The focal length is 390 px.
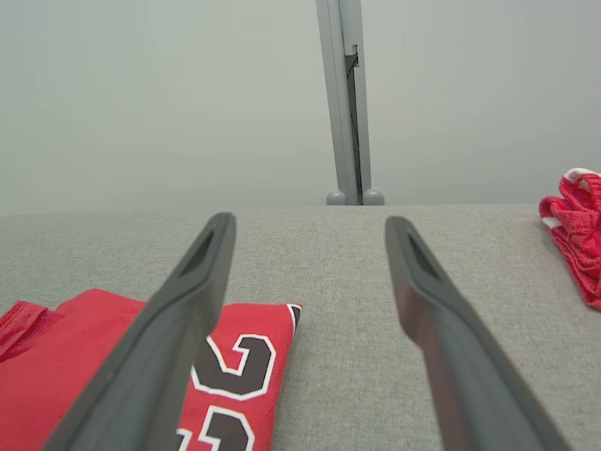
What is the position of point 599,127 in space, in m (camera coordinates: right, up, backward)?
(0.471, 0.155, -0.565)

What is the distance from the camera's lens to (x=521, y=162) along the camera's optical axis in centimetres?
62.5

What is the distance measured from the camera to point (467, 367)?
6.6 cm

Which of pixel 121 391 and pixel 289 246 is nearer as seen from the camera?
pixel 121 391

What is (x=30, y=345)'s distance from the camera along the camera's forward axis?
0.244 metres

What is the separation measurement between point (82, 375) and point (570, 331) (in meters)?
0.289

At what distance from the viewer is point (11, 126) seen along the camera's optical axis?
2.812ft

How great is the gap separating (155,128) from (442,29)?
55.8 cm

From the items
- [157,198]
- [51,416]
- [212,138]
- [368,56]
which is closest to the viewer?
[51,416]

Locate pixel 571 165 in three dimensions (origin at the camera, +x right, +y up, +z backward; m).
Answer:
(0.451, 0.100, -0.606)

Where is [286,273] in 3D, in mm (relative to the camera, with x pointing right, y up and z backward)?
(-12, -39, -326)

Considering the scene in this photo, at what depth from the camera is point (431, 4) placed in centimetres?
53.9

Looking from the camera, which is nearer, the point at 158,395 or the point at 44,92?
the point at 158,395

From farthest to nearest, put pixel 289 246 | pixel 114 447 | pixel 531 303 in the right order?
pixel 289 246, pixel 531 303, pixel 114 447

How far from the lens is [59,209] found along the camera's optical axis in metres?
0.955

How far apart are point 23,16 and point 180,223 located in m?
0.613

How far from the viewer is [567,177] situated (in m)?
0.324

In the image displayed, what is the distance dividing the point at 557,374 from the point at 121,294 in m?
0.321

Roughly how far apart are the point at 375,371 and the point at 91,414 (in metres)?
0.196

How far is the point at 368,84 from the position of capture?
0.623m

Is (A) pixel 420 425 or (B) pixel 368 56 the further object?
(B) pixel 368 56

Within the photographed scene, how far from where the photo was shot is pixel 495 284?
28.0 centimetres

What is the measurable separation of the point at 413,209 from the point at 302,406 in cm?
27.0
